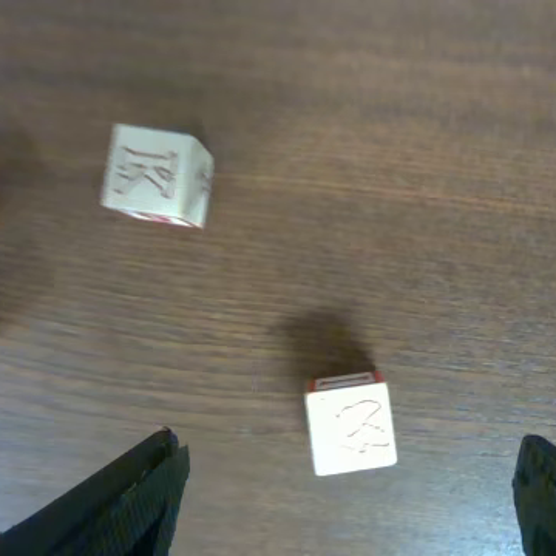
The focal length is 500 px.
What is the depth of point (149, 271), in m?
0.21
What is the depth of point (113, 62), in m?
0.21
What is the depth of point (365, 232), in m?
0.21
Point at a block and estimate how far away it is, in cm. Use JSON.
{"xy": [348, 408], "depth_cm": 18.1}
